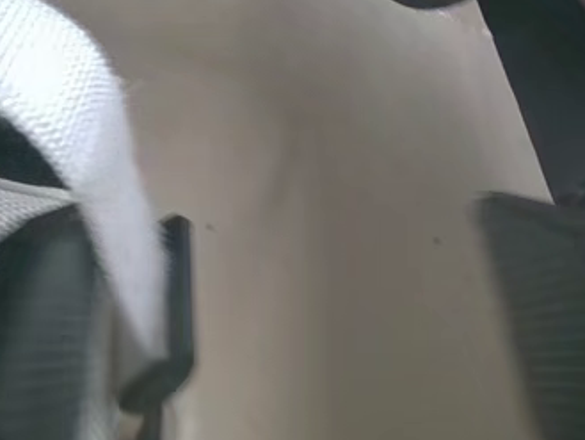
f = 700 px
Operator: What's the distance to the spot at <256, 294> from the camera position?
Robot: roughly 17.7 centimeters
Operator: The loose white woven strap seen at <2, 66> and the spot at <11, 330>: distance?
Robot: roughly 3.1 centimeters
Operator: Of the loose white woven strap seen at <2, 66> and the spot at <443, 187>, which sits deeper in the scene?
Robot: the spot at <443, 187>
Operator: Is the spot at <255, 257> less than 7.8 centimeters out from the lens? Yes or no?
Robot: no
